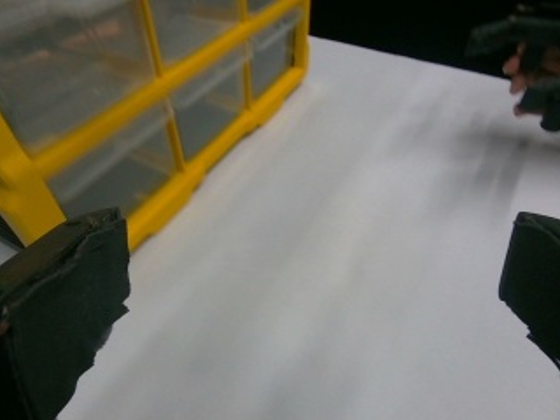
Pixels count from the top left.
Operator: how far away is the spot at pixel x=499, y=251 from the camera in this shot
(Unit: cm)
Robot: ~33.0 cm
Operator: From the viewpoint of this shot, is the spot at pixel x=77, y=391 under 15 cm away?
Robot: no
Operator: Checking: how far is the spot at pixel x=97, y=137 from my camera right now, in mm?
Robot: ~250 mm
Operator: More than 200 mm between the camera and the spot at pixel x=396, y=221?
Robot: yes
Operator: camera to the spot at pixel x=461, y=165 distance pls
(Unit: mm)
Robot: ~410 mm
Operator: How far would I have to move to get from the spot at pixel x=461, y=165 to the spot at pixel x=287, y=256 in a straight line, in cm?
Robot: ~22.5 cm
